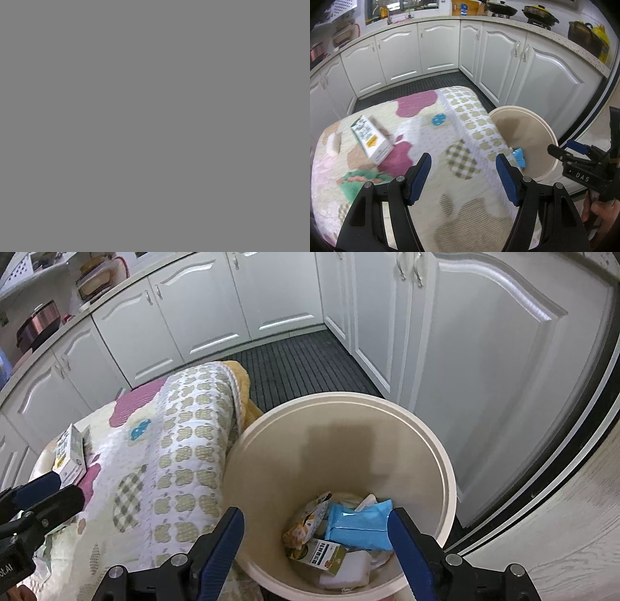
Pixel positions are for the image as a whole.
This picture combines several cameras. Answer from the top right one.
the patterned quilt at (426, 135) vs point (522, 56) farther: point (522, 56)
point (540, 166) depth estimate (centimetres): 33.5
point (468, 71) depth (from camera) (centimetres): 122.3
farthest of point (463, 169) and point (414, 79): point (414, 79)
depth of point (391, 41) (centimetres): 79.6
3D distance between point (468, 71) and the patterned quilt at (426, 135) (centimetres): 118.7
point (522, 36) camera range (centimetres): 45.9
